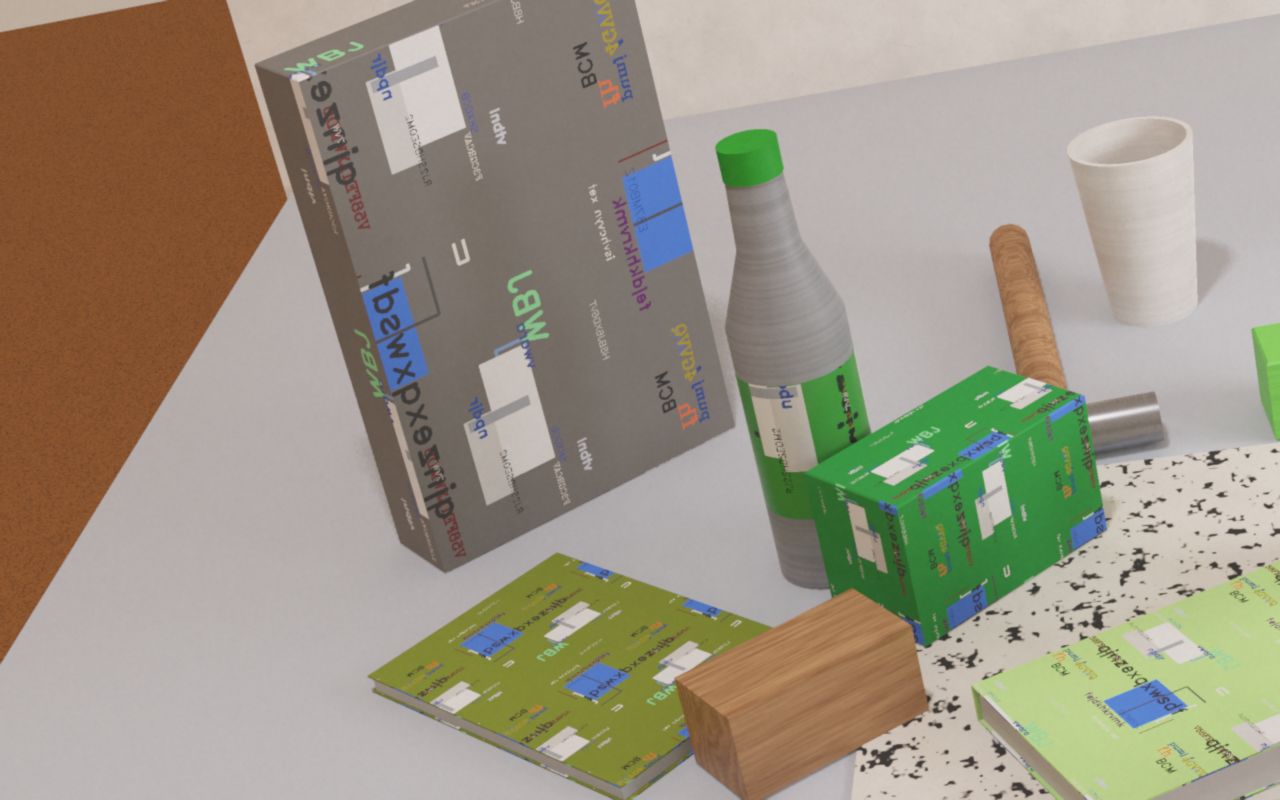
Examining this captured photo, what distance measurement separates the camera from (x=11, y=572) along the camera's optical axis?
3.323 meters

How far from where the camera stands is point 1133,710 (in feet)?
3.600

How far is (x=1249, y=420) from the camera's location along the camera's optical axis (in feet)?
4.413

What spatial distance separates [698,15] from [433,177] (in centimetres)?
64.8

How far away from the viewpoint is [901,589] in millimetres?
1210

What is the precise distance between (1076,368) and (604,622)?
333 mm

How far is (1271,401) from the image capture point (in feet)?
4.292

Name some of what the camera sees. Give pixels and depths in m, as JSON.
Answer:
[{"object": "bottle", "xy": [786, 348], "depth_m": 1.228}, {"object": "book", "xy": [570, 673], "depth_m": 1.251}]

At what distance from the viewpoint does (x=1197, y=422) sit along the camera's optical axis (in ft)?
4.448

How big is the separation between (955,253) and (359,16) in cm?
57.4

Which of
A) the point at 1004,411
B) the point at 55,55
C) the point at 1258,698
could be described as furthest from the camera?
the point at 55,55

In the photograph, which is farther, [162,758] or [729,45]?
[729,45]

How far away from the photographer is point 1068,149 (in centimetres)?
145.3

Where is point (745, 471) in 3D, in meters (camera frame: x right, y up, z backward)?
(0.059, -0.040, -1.422)

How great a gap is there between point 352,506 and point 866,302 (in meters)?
0.345

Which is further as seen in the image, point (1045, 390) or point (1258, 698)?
point (1045, 390)

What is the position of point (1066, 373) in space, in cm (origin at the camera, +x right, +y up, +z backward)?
(24.0, 1.5, -144.0)

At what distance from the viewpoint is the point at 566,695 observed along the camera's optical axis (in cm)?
123.4
